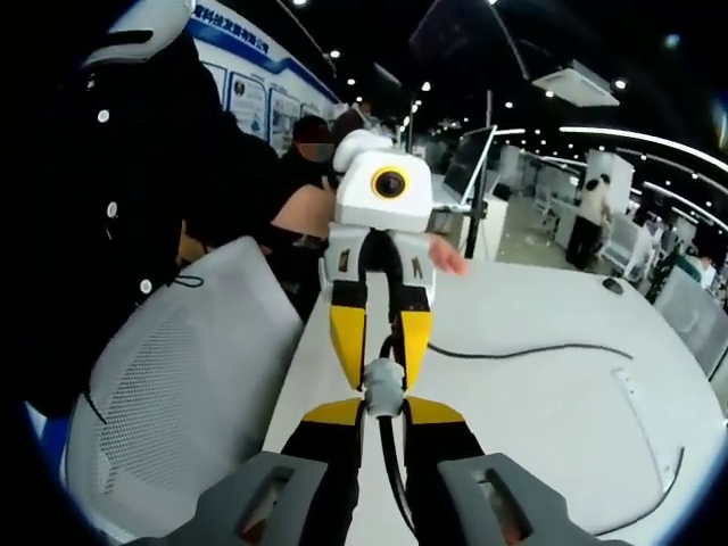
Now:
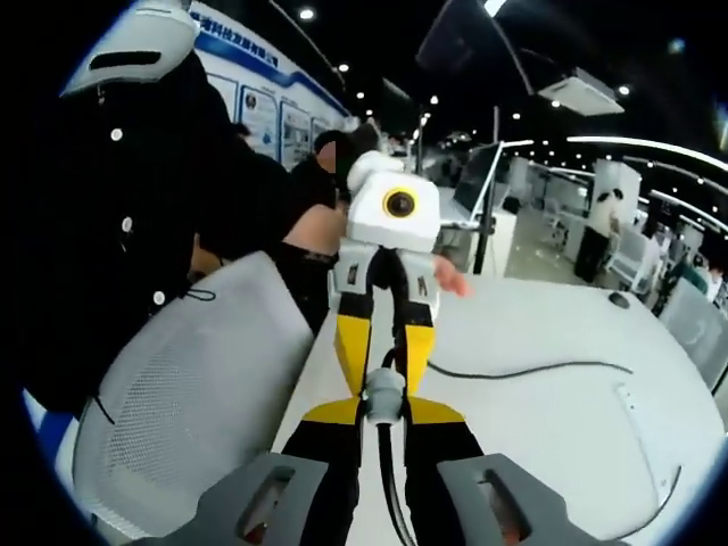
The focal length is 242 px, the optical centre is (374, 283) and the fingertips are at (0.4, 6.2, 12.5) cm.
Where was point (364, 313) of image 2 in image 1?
[358, 302]
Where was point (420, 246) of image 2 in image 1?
[412, 226]
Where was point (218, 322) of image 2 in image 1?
[207, 310]
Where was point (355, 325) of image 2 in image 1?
[349, 315]
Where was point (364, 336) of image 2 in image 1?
[359, 326]
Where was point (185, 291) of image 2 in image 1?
[173, 278]
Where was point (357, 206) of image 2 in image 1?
[345, 188]
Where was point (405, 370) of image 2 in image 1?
[403, 360]
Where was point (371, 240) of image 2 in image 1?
[361, 223]
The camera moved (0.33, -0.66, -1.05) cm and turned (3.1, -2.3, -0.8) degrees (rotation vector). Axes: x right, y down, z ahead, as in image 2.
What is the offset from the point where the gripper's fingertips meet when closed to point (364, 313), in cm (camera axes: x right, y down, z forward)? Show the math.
In image 1: (358, 302)
Lens distortion: small
Without the rotation = (358, 302) rotated by (-3.1, 2.3, 0.8) degrees = (367, 315)
Parallax in x = 367 - 364 = 3 px, too small to triangulate
Depth by eye ≈ 16.1 cm
Right of the camera = (x - centre x) · depth / focal length = (364 - 374) · 16.1 / 242 = -0.7 cm
Down from the camera = (y - centre y) · depth / focal length = (313 - 283) · 16.1 / 242 = 2.0 cm
From the fingertips = (right, down, depth) - fingertips = (-0.7, 2.0, 16.1) - (0.4, 6.2, 12.5) = (-1.1, -4.2, 3.6) cm
Between the fingers? no
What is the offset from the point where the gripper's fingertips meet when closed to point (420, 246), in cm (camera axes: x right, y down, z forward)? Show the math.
In image 1: (412, 226)
Lens distortion: small
Without the rotation = (412, 226) rotated by (-3.1, 2.3, 0.8) degrees = (422, 240)
Parallax in y = 240 - 246 = -6 px, too small to triangulate
Depth by eye ≈ 20.3 cm
Right of the camera = (x - centre x) · depth / focal length = (420 - 374) · 20.3 / 242 = 3.9 cm
Down from the camera = (y - centre y) · depth / focal length = (246 - 283) · 20.3 / 242 = -3.1 cm
From the fingertips = (right, down, depth) - fingertips = (3.9, -3.1, 20.3) - (0.4, 6.2, 12.5) = (3.5, -9.3, 7.8) cm
Between the fingers? no
